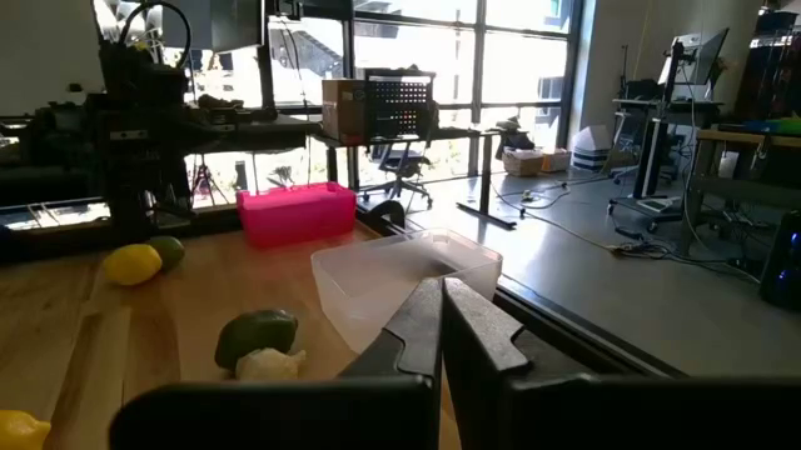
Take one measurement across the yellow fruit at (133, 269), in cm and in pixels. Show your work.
Real size: about 4.9 cm
Opposite edges: (126, 246), (138, 283)
Size in pixels = sqrt((138 - 126)^2 + (283 - 246)^2) = 39 px
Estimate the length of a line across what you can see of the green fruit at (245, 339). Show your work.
Real size: about 6.9 cm
Opposite edges: (217, 349), (296, 323)
Size in pixels = sqrt((296 - 217)^2 + (349 - 323)^2) = 83 px
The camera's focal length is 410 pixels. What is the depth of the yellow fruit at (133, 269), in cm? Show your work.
Depth = focal length * real size / size in pixels = 410 * 4.9 / 39 = 51.5 cm
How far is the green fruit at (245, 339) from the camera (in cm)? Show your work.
Depth = focal length * real size / size in pixels = 410 * 6.9 / 83 = 34.1 cm
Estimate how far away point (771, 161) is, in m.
2.513
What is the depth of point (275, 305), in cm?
47.2
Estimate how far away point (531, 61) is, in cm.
493.4
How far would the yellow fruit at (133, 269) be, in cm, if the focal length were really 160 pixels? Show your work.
Depth = focal length * real size / size in pixels = 160 * 4.9 / 39 = 20.1 cm
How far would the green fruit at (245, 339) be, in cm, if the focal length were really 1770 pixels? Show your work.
Depth = focal length * real size / size in pixels = 1770 * 6.9 / 83 = 147.1 cm
